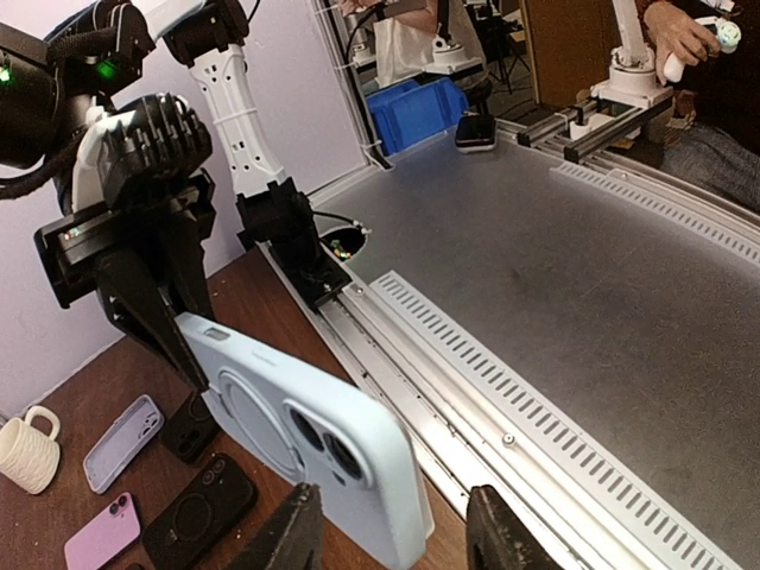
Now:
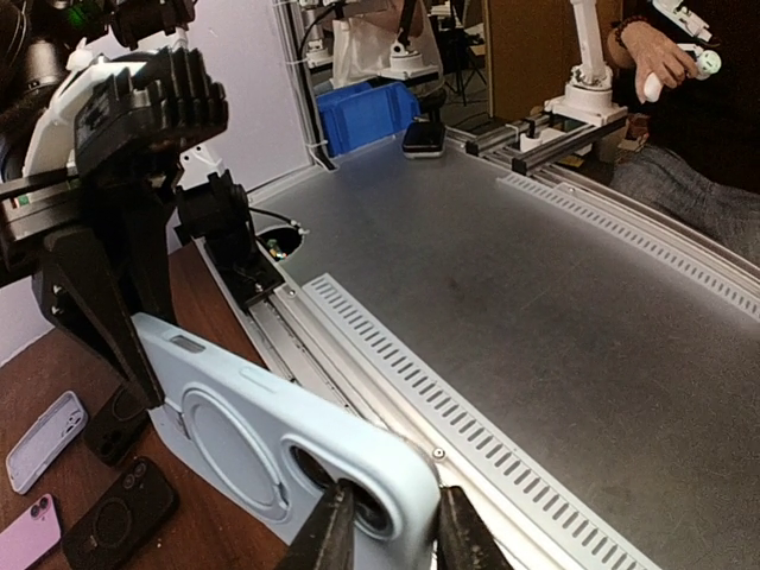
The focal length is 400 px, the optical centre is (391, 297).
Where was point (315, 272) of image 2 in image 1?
[381, 270]
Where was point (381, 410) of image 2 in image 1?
[452, 398]
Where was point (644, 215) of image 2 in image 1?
[697, 197]
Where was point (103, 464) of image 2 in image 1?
[182, 463]
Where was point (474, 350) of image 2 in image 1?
[539, 339]
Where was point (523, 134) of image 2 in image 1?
[572, 122]
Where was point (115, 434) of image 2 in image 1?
[193, 433]
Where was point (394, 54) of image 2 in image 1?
[437, 49]
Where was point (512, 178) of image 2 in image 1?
[565, 167]
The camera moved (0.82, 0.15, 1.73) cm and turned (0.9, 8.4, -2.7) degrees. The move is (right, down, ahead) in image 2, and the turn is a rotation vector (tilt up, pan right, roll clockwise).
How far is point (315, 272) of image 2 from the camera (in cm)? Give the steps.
Same point in image 1: (381, 270)
Lens distortion: small
With the camera's turn undone = (381, 270) rotated by (-0.9, -8.4, 2.7) degrees = (323, 274)
Disparity in x = 323 - 315 = 8 px, too small to triangulate
Estimated depth ≈ 51.7 cm
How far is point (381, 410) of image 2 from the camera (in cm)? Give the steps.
Same point in image 1: (452, 398)
Lens distortion: small
With the camera's turn undone = (452, 398) rotated by (-0.9, -8.4, 2.7) degrees = (388, 405)
Disparity in x = 388 - 381 = 7 px, too small to triangulate
Estimated depth ≈ 35.9 cm
